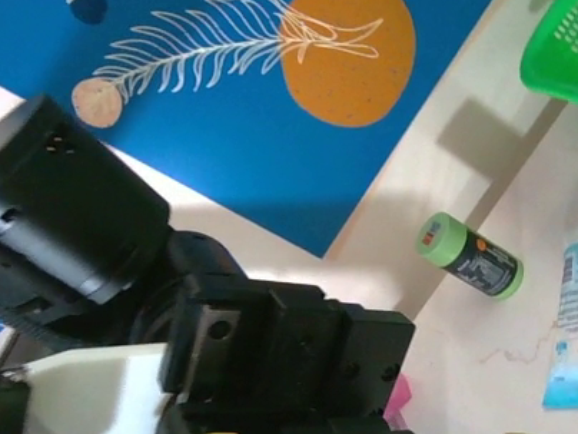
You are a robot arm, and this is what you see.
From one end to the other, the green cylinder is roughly 12 centimeters.
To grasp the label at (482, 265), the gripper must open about 5 centimeters.
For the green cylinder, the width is 5 centimeters.
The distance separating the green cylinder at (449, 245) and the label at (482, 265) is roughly 4 centimeters.
